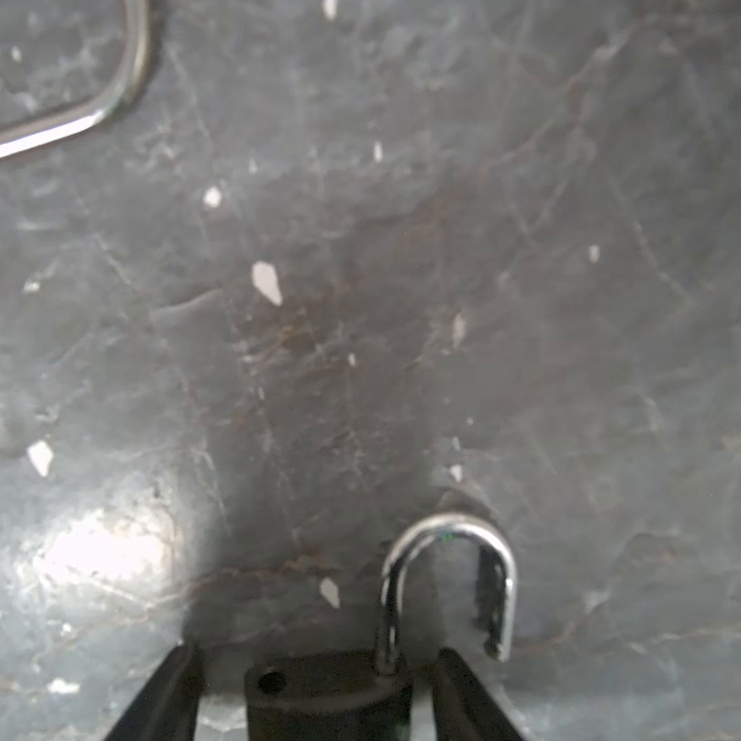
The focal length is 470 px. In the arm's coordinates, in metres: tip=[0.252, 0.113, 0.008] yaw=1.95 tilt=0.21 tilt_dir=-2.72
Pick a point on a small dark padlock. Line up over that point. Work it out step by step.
Small dark padlock: pixel (328, 728)
Spot straight below the gripper: (310, 669)
Error right in the image ≈ 0.003 m
Error up in the image ≈ -0.002 m
Image right, in the arm's axes = (cos(yaw), sin(yaw)) = (cos(1.95), sin(1.95)) = (-0.370, 0.929)
Image up, in the arm's axes = (-sin(yaw), cos(yaw)) = (-0.929, -0.370)
Move = error right * image right + error up * image up = 0.003 * (-0.370, 0.929) + (-0.002) * (-0.929, -0.370) = (0.001, 0.004) m
Goal = tip + move = (0.252, 0.113) + (0.001, 0.004) = (0.253, 0.117) m
Distance to move = sqrt(0.001^2 + 0.004^2) = 0.004 m
Lined up before the move (within 0.02 m)? 0.004 < 0.02, so yes
